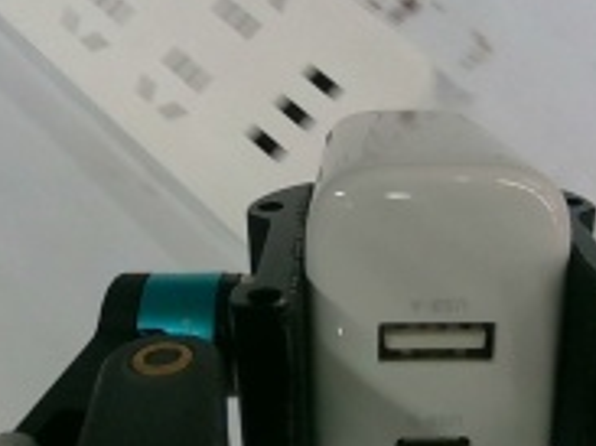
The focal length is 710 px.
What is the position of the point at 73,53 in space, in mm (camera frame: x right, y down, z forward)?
(-80, -61, 262)

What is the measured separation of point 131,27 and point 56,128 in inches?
2.25

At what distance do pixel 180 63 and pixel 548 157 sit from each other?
0.133m

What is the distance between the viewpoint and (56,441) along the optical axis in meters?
0.075

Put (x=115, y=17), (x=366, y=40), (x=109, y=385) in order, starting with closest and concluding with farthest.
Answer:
(x=109, y=385) < (x=366, y=40) < (x=115, y=17)

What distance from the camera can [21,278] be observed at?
0.277m

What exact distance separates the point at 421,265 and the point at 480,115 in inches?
7.18

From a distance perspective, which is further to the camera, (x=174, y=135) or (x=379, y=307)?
(x=174, y=135)

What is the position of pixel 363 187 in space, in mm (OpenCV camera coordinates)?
(8, -4, 83)

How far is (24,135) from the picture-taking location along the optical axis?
0.955 ft

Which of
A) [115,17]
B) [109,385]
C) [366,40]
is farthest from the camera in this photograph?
[115,17]

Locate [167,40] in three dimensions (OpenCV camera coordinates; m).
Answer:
(-0.045, -0.064, 0.254)

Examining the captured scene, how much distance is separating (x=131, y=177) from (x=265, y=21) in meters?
0.080

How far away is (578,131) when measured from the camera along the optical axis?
0.805 feet

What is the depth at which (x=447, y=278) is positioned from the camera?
8.5cm

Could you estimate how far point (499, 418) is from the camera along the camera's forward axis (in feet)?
0.291

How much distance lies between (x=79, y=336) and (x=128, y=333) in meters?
0.191

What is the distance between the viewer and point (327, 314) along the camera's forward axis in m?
0.087

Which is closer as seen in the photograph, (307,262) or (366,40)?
(307,262)

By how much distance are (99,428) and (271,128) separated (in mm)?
181

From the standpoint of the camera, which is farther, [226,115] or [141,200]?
[141,200]

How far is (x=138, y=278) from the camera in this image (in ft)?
0.304

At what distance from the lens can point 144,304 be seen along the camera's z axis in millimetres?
90
